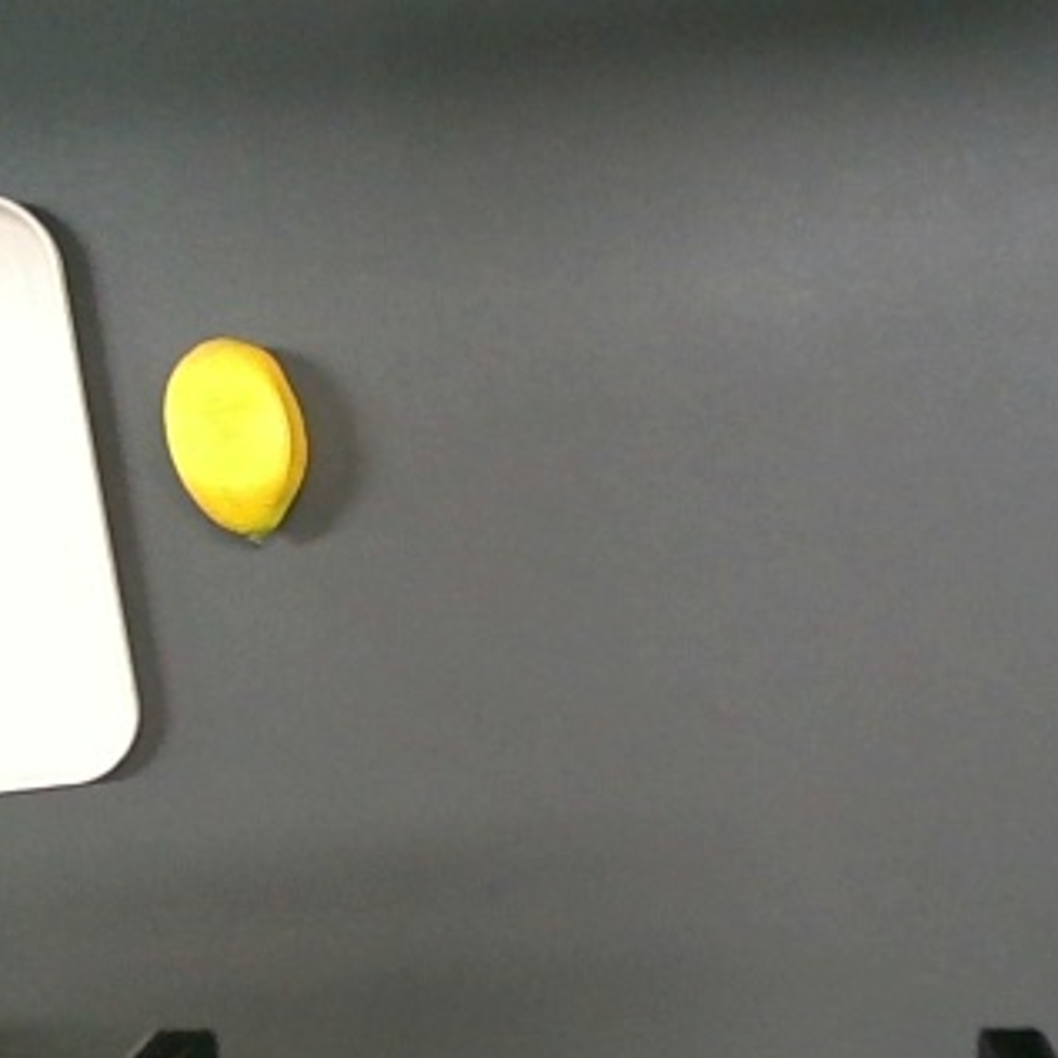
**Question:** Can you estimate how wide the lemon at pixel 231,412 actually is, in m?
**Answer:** approx. 0.057 metres

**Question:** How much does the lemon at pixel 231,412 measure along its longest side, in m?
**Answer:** approx. 0.080 metres

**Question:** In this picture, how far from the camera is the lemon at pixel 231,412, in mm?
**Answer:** approx. 547 millimetres

